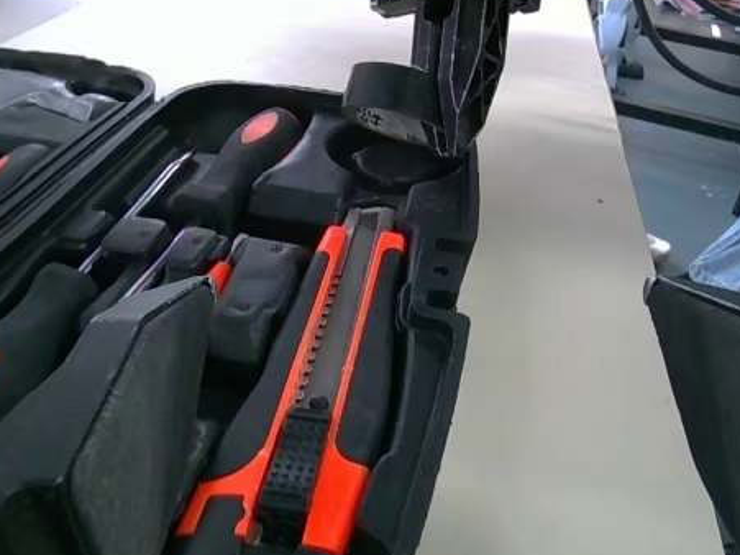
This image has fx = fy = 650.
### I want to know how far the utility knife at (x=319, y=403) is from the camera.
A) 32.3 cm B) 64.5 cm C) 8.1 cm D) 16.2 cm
D

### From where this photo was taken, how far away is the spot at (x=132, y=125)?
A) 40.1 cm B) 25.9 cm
B

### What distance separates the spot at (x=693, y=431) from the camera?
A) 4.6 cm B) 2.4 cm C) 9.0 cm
C

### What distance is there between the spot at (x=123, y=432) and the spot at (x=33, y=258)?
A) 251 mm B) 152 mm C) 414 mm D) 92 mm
B

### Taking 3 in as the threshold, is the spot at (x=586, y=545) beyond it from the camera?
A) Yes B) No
A

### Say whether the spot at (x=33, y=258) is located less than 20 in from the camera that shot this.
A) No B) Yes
B

